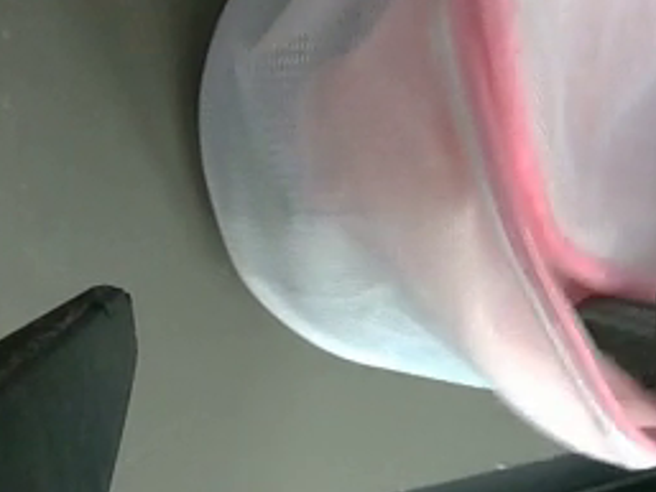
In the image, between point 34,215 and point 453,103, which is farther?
point 34,215

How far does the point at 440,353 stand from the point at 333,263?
0.107 ft

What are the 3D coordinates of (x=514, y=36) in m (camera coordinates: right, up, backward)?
(0.033, 0.037, -0.171)

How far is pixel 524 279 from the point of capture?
7.37 inches

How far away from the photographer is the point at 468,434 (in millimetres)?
387

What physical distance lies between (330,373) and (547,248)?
15.4cm

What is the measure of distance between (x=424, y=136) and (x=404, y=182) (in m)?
0.012

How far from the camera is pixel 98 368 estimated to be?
5.26 inches

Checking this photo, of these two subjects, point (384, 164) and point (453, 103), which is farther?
point (384, 164)

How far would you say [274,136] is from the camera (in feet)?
0.780

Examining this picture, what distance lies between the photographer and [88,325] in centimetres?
12.9

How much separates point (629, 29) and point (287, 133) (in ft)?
0.266

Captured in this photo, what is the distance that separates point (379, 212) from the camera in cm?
21.2

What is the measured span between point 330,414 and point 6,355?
8.95 inches

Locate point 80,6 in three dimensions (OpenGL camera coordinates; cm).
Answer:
(-5.7, 5.6, -23.0)

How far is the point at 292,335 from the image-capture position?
0.310m

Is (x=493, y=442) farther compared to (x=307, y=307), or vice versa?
(x=493, y=442)

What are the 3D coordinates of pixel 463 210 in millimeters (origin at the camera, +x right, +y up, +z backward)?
(26, 7, -192)

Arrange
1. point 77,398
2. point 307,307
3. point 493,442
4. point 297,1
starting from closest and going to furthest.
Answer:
point 77,398 → point 297,1 → point 307,307 → point 493,442

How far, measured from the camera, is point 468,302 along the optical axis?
201 millimetres

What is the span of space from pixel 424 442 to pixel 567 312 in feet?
0.642

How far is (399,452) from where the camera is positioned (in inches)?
14.39

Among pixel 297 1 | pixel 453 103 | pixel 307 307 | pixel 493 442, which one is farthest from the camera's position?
pixel 493 442
